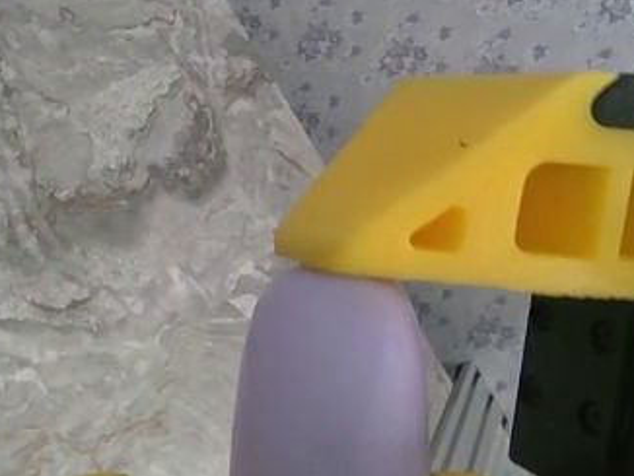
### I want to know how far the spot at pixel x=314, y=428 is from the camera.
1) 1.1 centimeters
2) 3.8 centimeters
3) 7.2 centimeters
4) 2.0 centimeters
3

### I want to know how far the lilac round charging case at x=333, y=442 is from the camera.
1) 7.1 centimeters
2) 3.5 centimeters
1

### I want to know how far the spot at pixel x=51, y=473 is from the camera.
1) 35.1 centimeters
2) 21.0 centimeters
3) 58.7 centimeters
1

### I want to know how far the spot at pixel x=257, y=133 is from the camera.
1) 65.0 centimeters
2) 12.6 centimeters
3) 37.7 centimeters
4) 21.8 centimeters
1

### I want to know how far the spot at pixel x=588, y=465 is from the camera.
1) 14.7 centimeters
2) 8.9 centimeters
1

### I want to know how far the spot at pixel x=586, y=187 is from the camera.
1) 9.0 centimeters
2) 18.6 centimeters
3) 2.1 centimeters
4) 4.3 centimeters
1

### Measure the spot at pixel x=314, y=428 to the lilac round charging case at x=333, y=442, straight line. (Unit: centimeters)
0.2 centimeters

